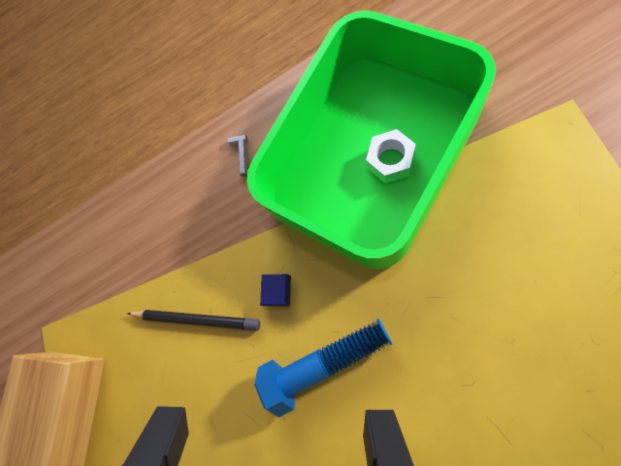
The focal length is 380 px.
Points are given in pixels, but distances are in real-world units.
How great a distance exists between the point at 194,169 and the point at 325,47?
151 mm

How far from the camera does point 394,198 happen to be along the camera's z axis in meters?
0.288

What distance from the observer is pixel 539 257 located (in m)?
0.260

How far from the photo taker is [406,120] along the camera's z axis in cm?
30.0

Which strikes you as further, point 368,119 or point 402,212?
point 368,119

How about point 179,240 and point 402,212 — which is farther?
point 179,240

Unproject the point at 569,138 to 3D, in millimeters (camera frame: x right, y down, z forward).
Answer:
(186, -68, 273)

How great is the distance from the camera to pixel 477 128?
0.954ft

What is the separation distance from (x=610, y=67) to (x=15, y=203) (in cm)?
146.3

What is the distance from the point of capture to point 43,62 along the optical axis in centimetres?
130.6

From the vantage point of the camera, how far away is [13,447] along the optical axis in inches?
10.75

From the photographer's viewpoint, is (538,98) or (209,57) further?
(209,57)

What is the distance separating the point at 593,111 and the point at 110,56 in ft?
4.539

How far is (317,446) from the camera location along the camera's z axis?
263mm

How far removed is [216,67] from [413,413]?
113.2 centimetres

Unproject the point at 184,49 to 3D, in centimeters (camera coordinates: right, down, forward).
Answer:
(-39.0, -57.1, 118.2)

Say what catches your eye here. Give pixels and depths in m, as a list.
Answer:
- bolt [314,368]: 0.251 m
- pen [198,319]: 0.294 m
- nut [391,144]: 0.289 m
- tray [358,105]: 0.313 m
- hex key [242,152]: 0.323 m
- block [276,289]: 0.282 m

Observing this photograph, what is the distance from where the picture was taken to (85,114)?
3.969 ft
